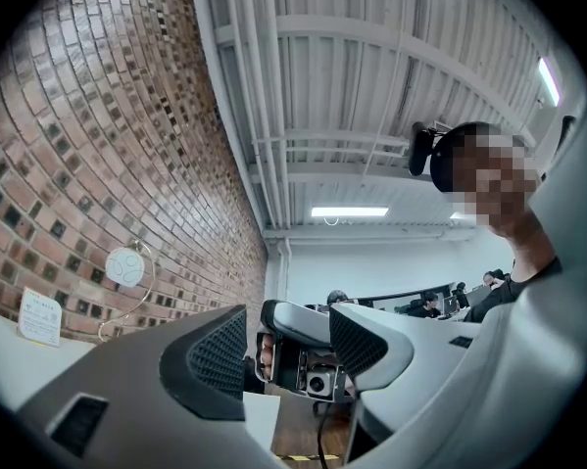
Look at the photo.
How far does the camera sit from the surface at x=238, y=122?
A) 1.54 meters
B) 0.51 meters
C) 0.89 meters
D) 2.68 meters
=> A
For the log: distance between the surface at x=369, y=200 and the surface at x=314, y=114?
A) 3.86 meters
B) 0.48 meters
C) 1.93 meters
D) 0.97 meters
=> C
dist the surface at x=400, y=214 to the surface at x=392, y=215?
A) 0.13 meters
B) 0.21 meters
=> B
